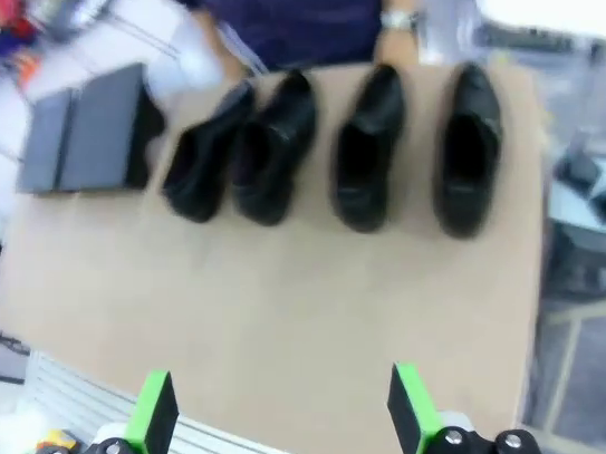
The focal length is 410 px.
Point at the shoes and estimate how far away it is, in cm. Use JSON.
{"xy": [367, 146], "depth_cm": 48.9}
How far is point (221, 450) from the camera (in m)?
0.668
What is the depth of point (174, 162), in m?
0.599
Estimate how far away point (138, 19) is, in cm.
251.9
